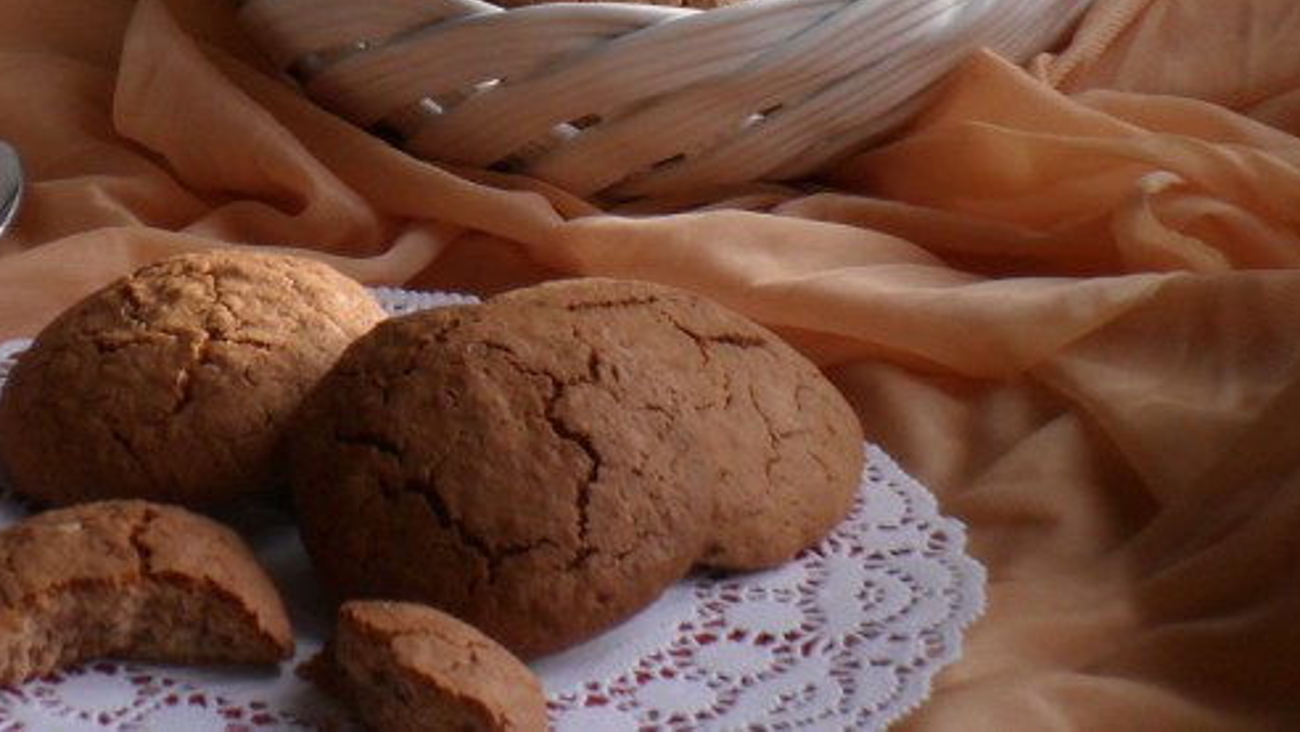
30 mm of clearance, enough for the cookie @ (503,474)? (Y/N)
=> N
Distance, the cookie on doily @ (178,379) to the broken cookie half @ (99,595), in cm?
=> 6 cm
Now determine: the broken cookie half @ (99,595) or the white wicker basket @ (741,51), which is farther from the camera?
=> The farther one is the white wicker basket.
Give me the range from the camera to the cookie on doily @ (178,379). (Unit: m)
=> About 0.76 m.
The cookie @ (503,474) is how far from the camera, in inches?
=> It's about 28 in away.
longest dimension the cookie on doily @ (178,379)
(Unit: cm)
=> That's around 7 cm.
